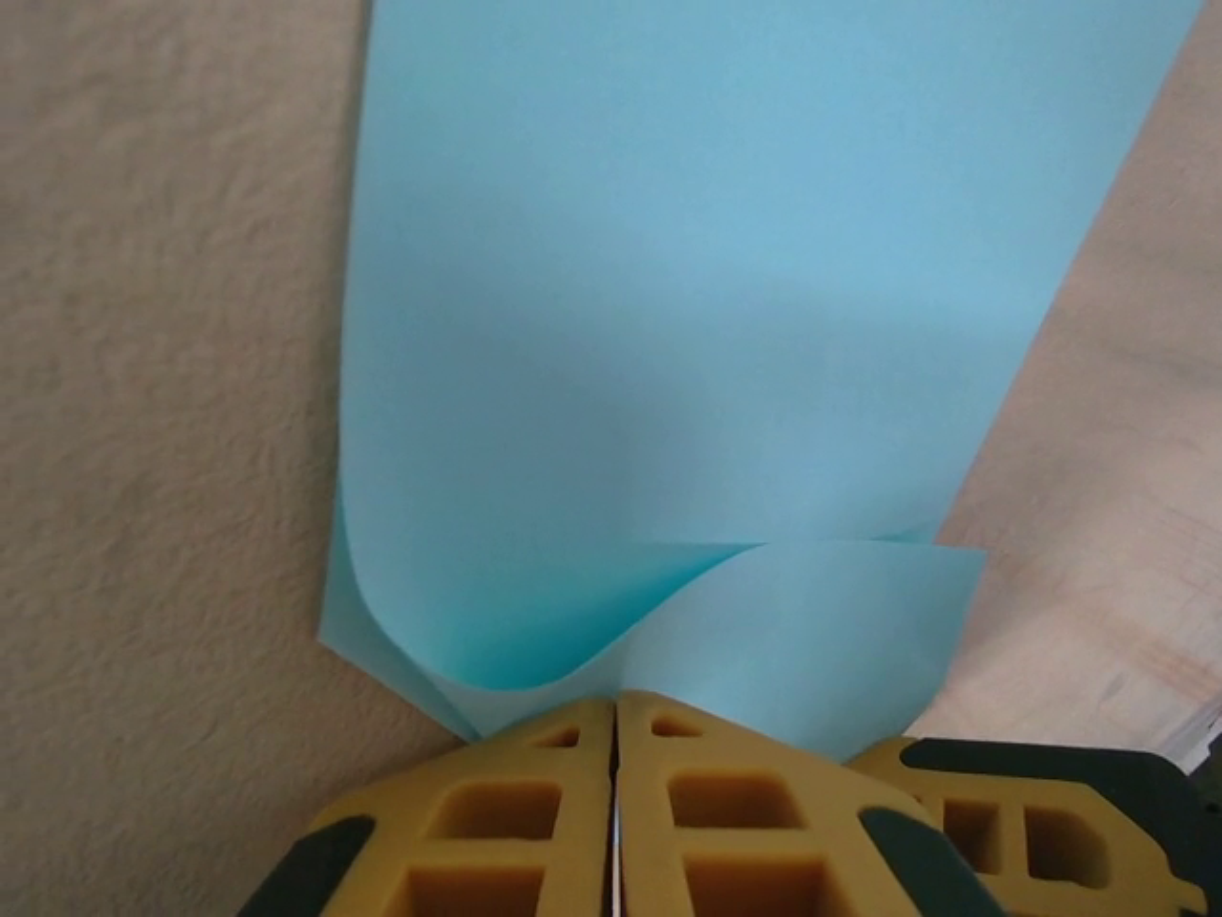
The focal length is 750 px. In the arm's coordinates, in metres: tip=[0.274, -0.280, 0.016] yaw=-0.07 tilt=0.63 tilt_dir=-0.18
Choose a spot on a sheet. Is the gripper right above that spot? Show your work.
Sheet: at (724, 287)
Spot straight below the gripper: (606, 722)
Error right in the image ~ 0.013 m
Error up in the image ~ 0.055 m
Image right, in the arm's axes = (cos(yaw), sin(yaw)) = (cos(-0.07), sin(-0.07)) = (0.998, -0.070)
Image up, in the arm's axes = (-sin(yaw), cos(yaw)) = (0.070, 0.998)
Move = error right * image right + error up * image up = 0.013 * (0.998, -0.070) + 0.055 * (0.070, 0.998) = (0.017, 0.054) m
Goal = tip + move = (0.274, -0.280) + (0.017, 0.054) = (0.291, -0.226) m
Length of the move = sqrt(0.017**2 + 0.054**2) = 0.057 m
Lined up (within 0.02 m)? 0.057 >= 0.02, so no
